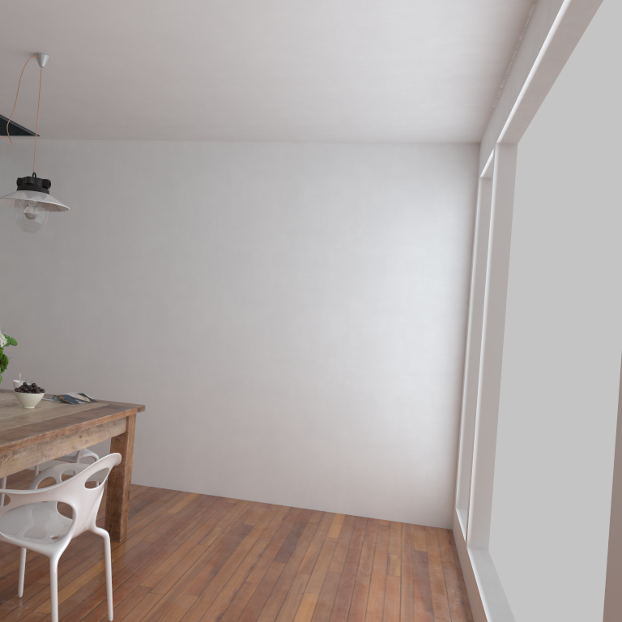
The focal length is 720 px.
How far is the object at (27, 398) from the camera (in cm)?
356.0
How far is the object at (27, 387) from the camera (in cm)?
356.1
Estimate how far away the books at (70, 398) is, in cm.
395.8
